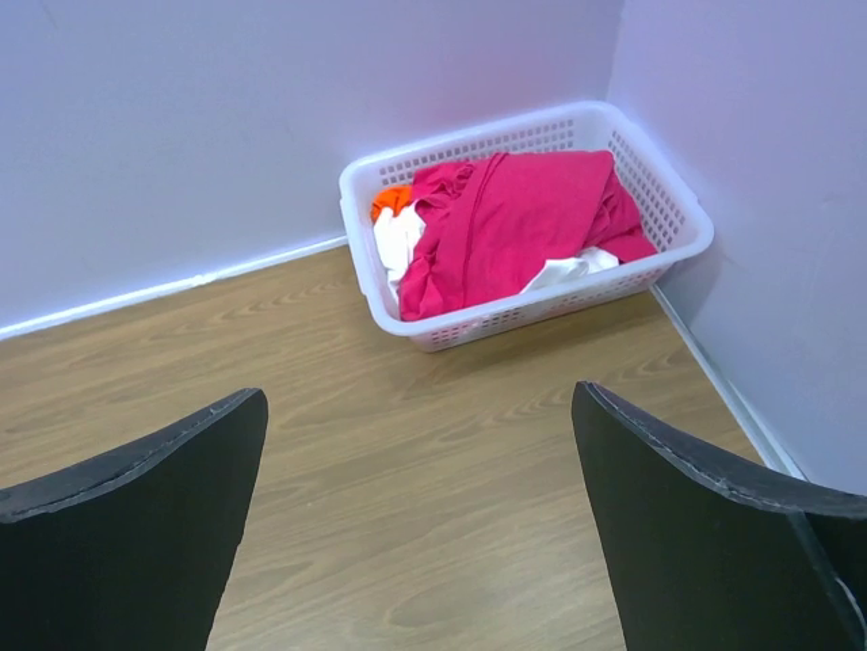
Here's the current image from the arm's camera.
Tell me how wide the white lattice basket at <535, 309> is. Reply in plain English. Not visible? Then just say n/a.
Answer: About 35.4 cm, judging by the image.
